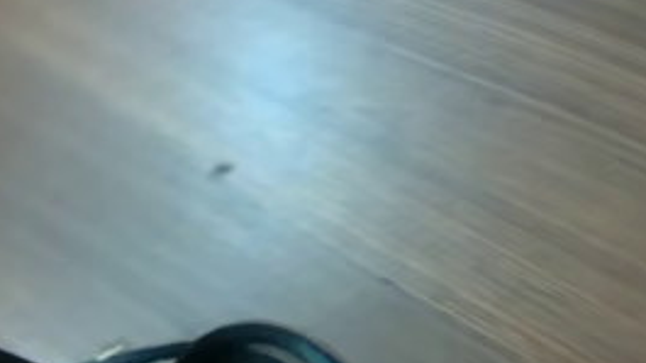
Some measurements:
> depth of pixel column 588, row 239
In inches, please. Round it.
Somewhere near 14 in.
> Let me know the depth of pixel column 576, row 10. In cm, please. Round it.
About 39 cm.
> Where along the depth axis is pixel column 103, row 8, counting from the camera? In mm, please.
That's 489 mm.
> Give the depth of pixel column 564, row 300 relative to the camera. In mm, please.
Approximately 356 mm.
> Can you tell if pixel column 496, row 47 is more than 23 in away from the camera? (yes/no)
no
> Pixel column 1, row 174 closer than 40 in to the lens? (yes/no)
yes
